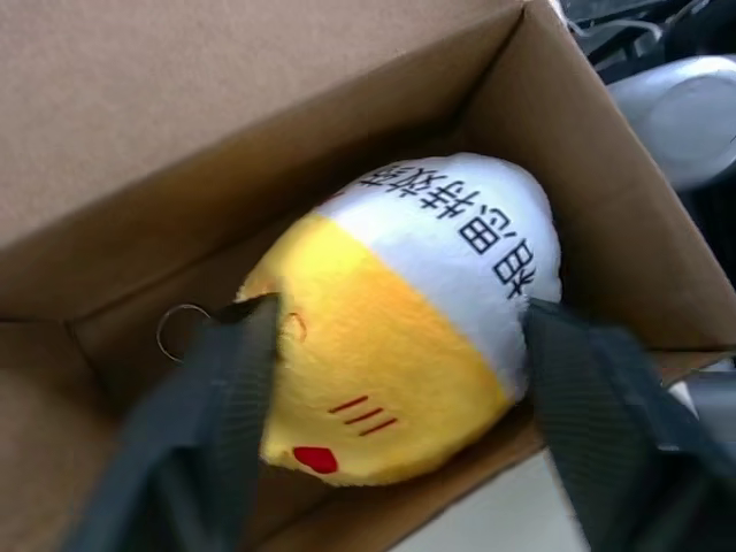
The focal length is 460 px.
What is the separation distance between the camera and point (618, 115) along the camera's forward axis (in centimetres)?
9.7

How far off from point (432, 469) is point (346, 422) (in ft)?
0.08

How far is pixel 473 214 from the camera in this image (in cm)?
9.6

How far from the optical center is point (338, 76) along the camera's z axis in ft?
0.29

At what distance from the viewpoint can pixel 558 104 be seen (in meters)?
0.11

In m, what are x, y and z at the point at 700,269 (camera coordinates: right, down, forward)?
(0.073, -0.002, 0.097)

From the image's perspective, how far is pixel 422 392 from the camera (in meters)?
0.10

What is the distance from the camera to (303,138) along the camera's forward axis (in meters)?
0.10

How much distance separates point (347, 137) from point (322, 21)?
0.03 metres

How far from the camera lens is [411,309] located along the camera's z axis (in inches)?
3.74

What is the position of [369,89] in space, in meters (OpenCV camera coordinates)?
(0.000, -0.041, 0.098)

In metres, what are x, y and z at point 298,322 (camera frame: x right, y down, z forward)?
(-0.014, 0.009, 0.095)

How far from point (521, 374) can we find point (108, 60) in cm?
10.7

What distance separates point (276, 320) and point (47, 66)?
6.7 cm

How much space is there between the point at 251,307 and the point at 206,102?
0.04 m

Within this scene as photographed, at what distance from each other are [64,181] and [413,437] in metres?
0.09

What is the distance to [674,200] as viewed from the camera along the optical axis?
9.6 centimetres

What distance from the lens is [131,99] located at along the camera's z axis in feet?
0.28
